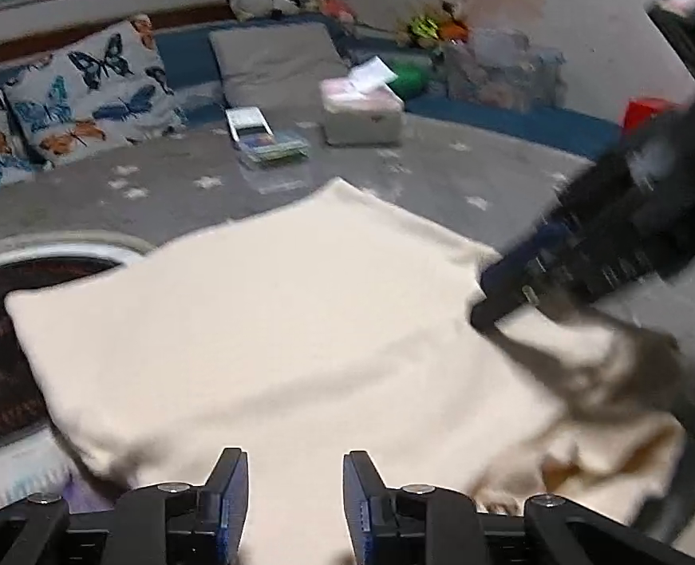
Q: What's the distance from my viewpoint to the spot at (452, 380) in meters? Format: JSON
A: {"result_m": 0.27}
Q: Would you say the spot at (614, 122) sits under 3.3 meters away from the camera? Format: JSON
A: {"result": true}
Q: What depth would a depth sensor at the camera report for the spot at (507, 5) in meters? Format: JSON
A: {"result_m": 2.26}
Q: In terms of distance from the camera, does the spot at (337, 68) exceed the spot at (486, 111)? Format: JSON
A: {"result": true}
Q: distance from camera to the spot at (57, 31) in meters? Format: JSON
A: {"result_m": 2.20}
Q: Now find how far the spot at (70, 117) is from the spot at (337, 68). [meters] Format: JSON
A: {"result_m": 1.23}
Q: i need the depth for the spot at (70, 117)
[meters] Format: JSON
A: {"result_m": 1.86}
